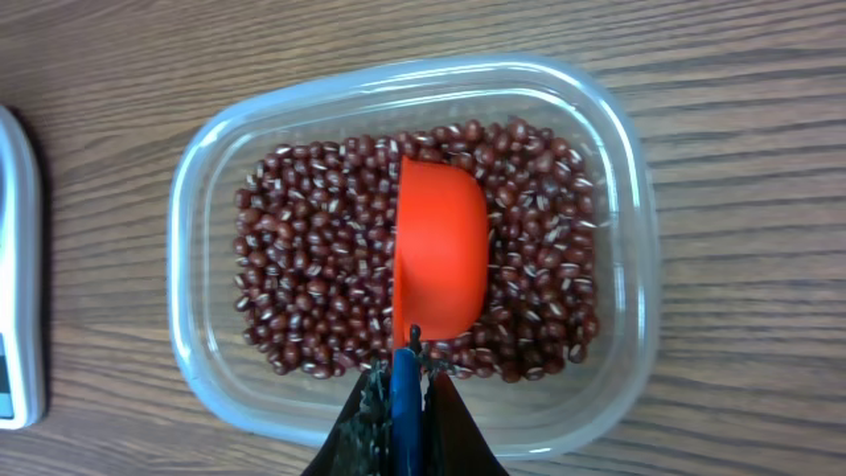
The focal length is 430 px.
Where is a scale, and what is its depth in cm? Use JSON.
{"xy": [21, 368], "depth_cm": 25.9}
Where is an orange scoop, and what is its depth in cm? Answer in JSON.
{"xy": [447, 286], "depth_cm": 13.1}
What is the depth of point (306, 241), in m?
0.158
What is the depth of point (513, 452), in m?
0.180
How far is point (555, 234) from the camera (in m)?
0.148
